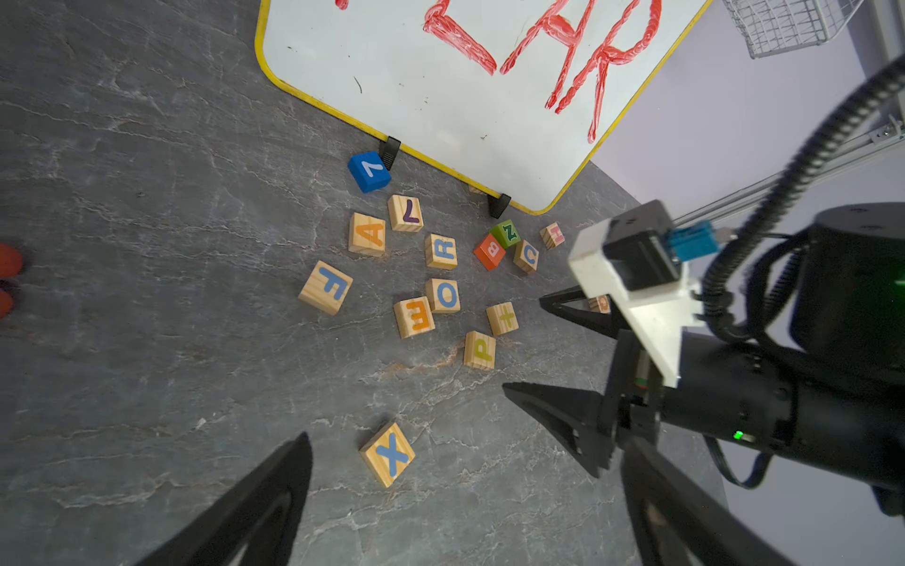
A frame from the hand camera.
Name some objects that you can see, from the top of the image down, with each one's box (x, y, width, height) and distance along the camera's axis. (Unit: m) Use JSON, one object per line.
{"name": "whiteboard", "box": [256, 0, 454, 214], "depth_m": 0.333}
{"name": "blue letter block", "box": [348, 152, 43, 41], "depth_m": 0.310}
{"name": "wooden letter block", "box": [388, 195, 36, 37], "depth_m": 0.320}
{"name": "wooden letter block", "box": [348, 212, 38, 45], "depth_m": 0.289}
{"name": "wooden letter block", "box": [490, 220, 31, 30], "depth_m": 0.397}
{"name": "wooden letter block", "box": [425, 234, 33, 36], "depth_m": 0.333}
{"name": "wooden letter block", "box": [474, 234, 31, 37], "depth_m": 0.376}
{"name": "wooden letter block", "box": [298, 261, 55, 54], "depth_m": 0.252}
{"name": "wooden letter block", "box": [426, 279, 35, 35], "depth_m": 0.318}
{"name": "wooden letter block", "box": [394, 297, 42, 42], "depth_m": 0.291}
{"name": "wooden letter block", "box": [486, 302, 33, 34], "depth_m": 0.358}
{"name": "wooden letter block", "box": [464, 331, 31, 39], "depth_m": 0.324}
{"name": "wooden letter block", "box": [360, 422, 55, 66], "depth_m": 0.242}

